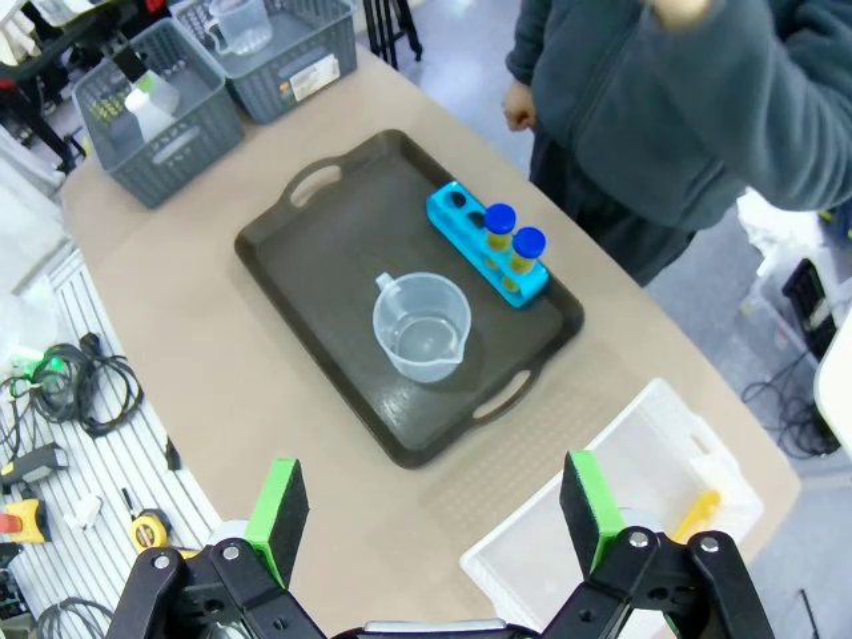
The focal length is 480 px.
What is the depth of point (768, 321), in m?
1.42
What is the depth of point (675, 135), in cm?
46.2
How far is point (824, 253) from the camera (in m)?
1.29
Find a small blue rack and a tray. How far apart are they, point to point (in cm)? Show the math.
Small blue rack: pixel (457, 213), depth: about 56.6 cm
Tray: pixel (314, 252), depth: about 62.5 cm
Offset across the image: about 18.8 cm
Depth offset = 62.5 - 56.6 = 5.9 cm
Straight-line distance = sqrt(offset across the image^2 + depth offset^2) = sqrt(18.8^2 + 5.9^2) = 19.7 cm
